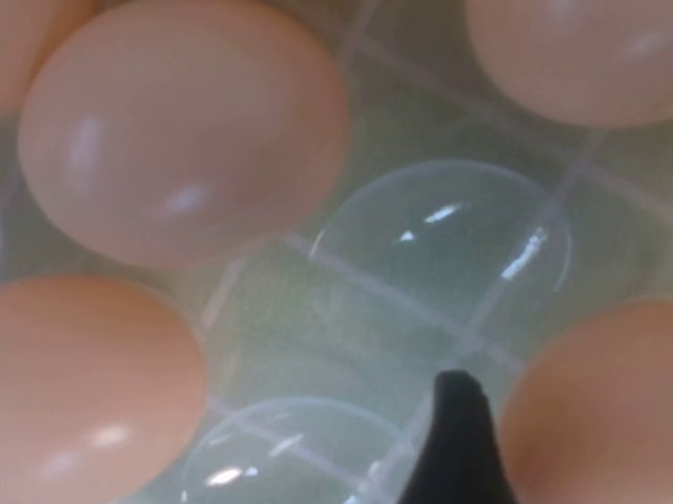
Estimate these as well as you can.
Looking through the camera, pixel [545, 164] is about 5.5 in away.
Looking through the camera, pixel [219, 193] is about 4.4 in away.
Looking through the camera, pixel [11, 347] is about 4.9 in away.
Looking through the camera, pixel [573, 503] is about 4.6 in away.
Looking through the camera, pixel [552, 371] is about 5.1 in away.
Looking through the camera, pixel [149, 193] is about 4.4 in away.
